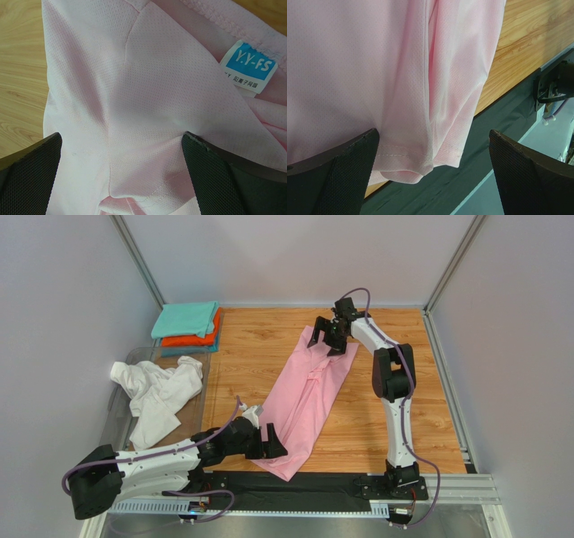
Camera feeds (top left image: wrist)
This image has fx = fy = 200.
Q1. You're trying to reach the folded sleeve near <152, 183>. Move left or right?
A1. right

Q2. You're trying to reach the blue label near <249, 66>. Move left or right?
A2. right

